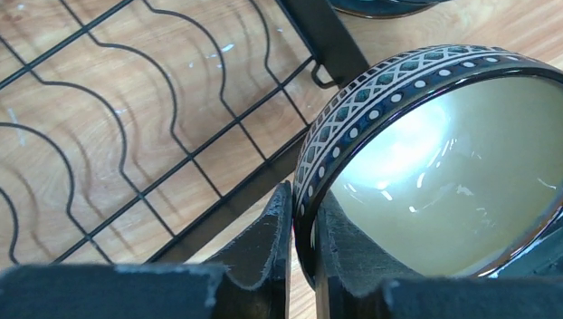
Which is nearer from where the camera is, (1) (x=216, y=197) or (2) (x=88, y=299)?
(2) (x=88, y=299)

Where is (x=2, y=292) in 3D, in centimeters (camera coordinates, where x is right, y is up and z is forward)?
(-2.4, -1.1, 3.6)

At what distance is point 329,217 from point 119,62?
194mm

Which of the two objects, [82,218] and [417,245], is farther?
[82,218]

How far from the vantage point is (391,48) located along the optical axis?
291mm

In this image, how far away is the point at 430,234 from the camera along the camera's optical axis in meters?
0.164

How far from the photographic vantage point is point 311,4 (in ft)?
0.715

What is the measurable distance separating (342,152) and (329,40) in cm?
14.1

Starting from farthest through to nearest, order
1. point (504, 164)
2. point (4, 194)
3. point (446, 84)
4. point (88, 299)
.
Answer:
point (4, 194) > point (504, 164) > point (446, 84) > point (88, 299)

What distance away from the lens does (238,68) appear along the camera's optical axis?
10.39 inches

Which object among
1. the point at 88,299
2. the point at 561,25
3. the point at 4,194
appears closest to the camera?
the point at 88,299

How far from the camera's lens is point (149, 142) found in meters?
0.254

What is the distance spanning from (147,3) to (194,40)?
0.114 feet

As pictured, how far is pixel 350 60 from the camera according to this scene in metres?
0.223

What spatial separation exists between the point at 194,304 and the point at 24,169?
249mm

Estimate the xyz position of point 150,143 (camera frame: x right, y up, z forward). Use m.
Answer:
(-0.082, 0.010, 0.254)

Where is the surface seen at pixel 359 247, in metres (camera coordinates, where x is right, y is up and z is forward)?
(0.018, -0.020, 0.088)

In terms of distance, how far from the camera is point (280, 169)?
0.800ft

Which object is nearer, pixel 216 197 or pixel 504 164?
pixel 504 164

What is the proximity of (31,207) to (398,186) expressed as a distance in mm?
212

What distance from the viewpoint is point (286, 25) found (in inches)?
10.61

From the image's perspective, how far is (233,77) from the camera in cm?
26.3

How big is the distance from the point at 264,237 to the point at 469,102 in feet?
0.326
